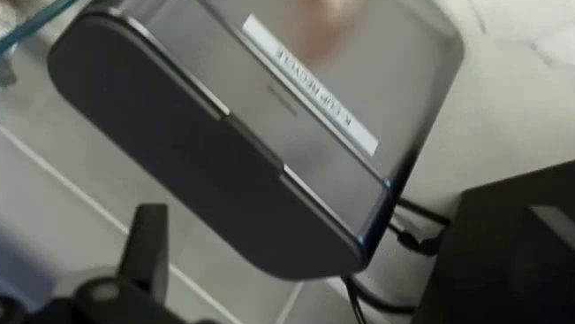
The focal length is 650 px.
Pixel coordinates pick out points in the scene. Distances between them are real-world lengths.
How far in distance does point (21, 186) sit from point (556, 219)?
492 millimetres

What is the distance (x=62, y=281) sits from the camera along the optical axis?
1.791ft

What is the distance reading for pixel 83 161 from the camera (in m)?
0.587

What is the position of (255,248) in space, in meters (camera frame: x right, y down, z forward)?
(-0.024, 0.062, 0.466)

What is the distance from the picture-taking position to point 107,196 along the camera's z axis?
591mm

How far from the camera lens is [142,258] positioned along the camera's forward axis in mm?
128

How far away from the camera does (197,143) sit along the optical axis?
1.305ft

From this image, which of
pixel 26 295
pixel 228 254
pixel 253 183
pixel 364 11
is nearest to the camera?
pixel 253 183

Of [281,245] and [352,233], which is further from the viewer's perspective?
[281,245]

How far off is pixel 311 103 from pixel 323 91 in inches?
0.57

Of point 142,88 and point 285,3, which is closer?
point 142,88

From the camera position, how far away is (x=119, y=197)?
59.7 cm

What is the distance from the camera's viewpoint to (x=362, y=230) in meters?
0.408

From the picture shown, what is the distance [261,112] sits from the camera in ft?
1.259

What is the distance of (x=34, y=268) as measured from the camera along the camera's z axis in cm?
53.5

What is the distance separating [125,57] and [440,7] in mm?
269

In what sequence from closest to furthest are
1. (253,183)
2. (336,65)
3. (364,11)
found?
(253,183) < (336,65) < (364,11)

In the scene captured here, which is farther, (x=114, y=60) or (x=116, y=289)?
(x=114, y=60)

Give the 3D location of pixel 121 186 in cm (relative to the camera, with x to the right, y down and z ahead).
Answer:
(-15.8, 2.3, 60.1)

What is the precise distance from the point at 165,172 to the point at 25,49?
0.236m

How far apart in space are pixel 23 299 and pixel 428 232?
1.355 ft

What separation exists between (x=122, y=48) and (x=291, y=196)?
0.132 metres

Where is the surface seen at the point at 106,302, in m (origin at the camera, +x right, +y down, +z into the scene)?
(-0.031, 0.024, 0.110)
